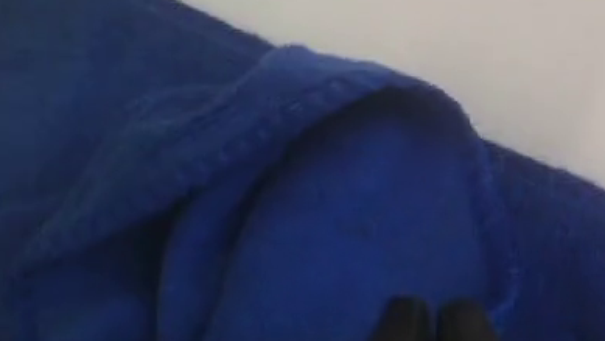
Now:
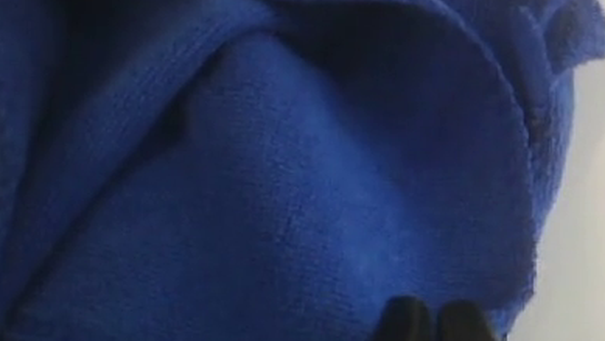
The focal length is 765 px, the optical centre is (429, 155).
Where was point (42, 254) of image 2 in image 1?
out of view
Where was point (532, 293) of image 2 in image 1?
out of view
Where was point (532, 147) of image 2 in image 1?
out of view
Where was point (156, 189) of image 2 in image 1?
out of view
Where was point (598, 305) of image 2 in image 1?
out of view
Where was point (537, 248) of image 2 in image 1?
out of view
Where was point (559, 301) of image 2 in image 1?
out of view
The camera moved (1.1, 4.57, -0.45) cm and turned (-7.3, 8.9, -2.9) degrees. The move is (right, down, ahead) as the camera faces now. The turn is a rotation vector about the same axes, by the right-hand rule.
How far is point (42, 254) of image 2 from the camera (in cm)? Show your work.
Match in image 1: out of view, so can't triangulate
Depth by eye ~ 15.8 cm
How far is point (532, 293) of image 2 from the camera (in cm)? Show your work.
Match in image 1: out of view, so can't triangulate
Depth by eye ~ 16.5 cm
